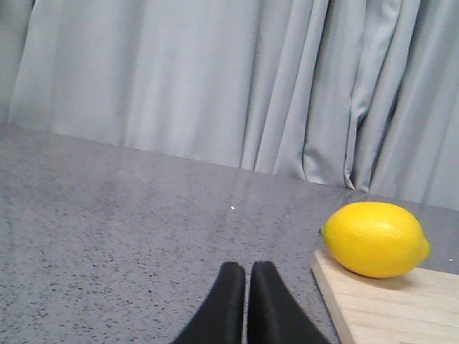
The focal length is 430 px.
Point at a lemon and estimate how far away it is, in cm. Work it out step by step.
Location: (376, 239)
Edge pixels: (324, 239), (427, 239)
Span in the image = 427 − 324 = 103 px
True span ≈ 8.6 cm
Depth = focal length × true span ÷ span in the image = 430 × 8.6 ÷ 103 = 35.9 cm
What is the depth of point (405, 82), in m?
0.71
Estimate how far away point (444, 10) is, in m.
0.68
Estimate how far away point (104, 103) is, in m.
0.69
